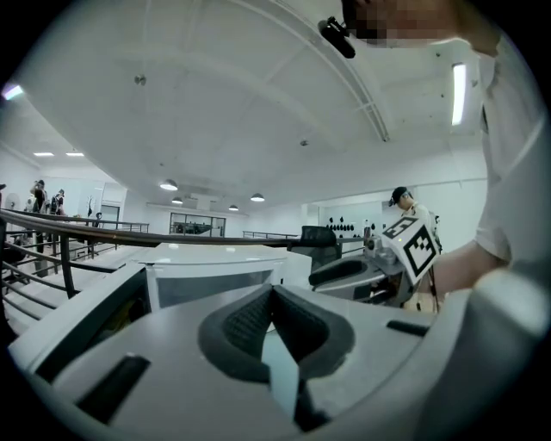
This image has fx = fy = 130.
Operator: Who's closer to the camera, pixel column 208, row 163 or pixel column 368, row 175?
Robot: pixel column 368, row 175
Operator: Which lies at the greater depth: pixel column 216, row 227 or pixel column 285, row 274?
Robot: pixel column 216, row 227
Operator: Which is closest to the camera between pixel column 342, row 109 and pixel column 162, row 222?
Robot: pixel column 342, row 109
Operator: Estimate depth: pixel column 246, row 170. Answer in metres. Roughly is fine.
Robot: 4.4
